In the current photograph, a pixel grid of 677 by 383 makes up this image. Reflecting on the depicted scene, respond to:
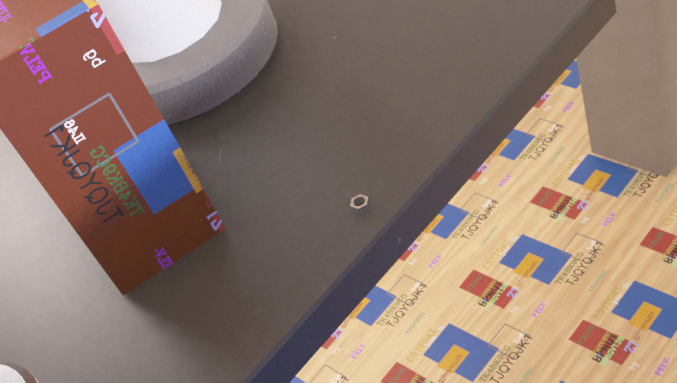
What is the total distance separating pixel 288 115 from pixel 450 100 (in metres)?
0.105

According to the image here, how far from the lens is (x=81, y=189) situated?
1.608ft

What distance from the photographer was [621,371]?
4.006ft

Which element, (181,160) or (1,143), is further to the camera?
(1,143)

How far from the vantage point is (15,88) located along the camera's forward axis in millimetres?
445

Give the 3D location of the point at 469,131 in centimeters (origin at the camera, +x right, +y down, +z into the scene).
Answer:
(7.4, -3.4, 54.9)

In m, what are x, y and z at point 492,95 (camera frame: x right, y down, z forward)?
(0.090, -0.056, 0.564)

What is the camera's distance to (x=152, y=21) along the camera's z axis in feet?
2.010

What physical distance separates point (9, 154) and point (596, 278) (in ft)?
2.932

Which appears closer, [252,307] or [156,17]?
[252,307]

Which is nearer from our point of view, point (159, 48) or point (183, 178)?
point (183, 178)

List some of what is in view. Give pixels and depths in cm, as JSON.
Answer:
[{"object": "nut", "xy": [360, 200], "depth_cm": 53.4}]

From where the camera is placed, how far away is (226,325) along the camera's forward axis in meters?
0.502

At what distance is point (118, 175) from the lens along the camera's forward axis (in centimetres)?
49.7

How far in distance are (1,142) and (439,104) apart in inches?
12.61

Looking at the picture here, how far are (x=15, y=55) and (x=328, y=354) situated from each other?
993 millimetres

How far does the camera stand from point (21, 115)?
0.453 m

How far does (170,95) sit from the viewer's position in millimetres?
616
